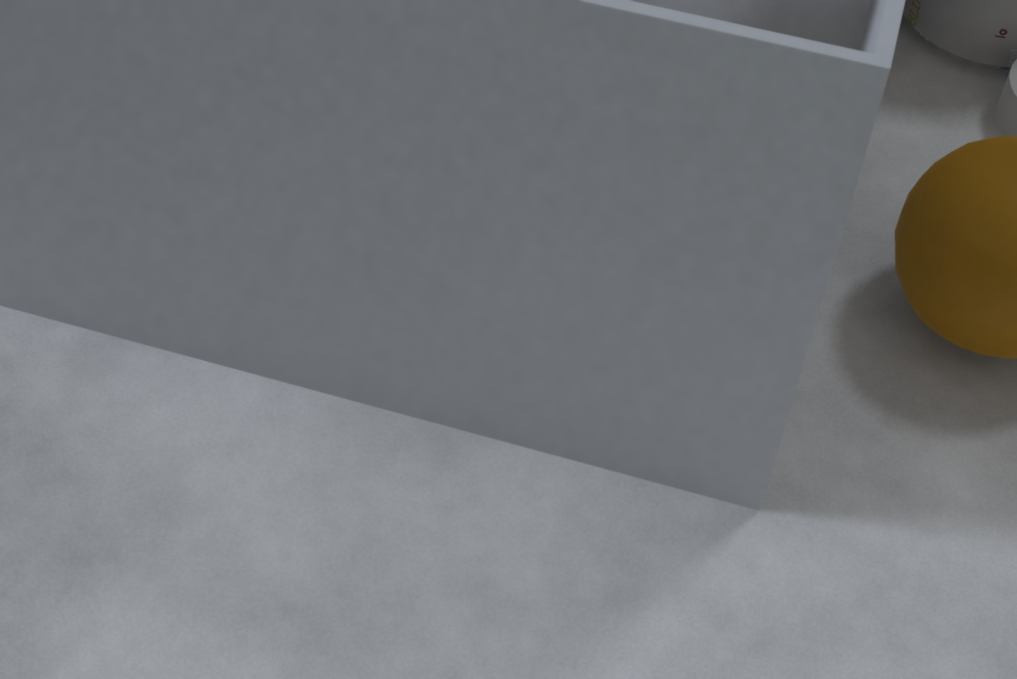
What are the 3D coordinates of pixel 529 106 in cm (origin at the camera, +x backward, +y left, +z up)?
(-37.4, -0.5, 5.7)

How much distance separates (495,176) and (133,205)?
0.118 m

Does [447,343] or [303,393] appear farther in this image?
[303,393]

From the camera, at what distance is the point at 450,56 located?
370 mm

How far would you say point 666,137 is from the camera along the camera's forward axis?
36.8 cm

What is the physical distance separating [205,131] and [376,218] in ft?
0.170

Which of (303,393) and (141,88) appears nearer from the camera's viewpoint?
(141,88)

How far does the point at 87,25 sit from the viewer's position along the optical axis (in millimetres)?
398

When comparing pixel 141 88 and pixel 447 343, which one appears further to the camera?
pixel 447 343

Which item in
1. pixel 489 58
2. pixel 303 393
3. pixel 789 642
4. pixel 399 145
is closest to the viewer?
pixel 489 58

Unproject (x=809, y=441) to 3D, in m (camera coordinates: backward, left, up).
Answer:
(-0.482, -0.095, -0.032)

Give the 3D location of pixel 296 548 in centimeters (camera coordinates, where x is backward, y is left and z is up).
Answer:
(-44.7, 6.2, -6.1)

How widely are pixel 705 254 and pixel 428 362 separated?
104mm

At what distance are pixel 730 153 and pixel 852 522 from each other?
0.148 metres

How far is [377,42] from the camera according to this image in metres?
0.373

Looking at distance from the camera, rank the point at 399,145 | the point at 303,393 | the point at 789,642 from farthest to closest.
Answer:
1. the point at 303,393
2. the point at 789,642
3. the point at 399,145

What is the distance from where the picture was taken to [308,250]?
1.436ft

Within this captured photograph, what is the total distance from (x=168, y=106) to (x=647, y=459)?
0.174m

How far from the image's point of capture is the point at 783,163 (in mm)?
363

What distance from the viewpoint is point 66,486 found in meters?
0.458

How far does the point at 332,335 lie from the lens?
46.3 centimetres

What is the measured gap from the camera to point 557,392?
0.451 meters

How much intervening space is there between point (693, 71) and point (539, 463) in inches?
6.28
